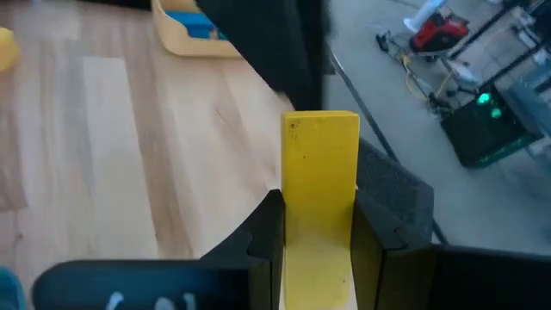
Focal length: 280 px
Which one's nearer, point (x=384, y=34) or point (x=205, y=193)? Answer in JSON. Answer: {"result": "point (x=205, y=193)"}
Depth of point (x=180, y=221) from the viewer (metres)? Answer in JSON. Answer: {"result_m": 0.276}
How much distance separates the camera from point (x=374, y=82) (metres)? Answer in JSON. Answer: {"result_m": 2.382}
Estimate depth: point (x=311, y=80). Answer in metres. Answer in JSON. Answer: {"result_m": 0.108}
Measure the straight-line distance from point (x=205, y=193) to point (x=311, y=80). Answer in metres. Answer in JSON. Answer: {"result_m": 0.226}
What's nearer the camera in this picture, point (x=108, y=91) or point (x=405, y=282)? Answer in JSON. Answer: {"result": "point (x=405, y=282)"}
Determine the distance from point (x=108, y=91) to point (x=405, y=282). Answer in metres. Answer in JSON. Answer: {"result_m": 0.358}
